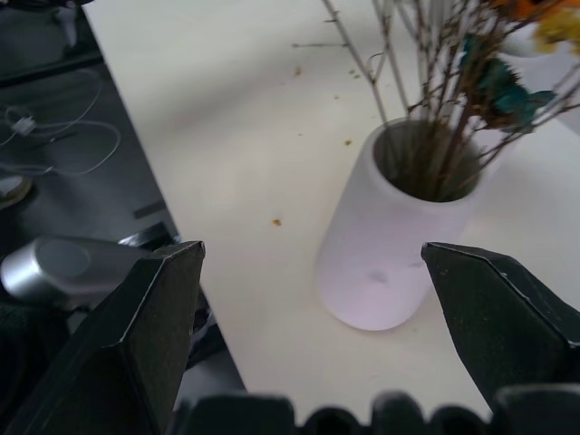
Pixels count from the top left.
depth at the spot at pixel (265, 258) ... 29.2 cm.
Distance (the spot at pixel (265, 258), the spot at pixel (372, 247)) ... 12.6 cm.
farther object (the spot at pixel (242, 105) | the spot at pixel (164, 186)) ... The spot at pixel (242, 105).
the spot at pixel (401, 268) z distance from camera ... 18.7 cm.
depth separation the spot at pixel (474, 24) to the spot at pixel (270, 304) ... 14.2 cm.
camera range to the spot at pixel (372, 247) ... 18.3 cm.
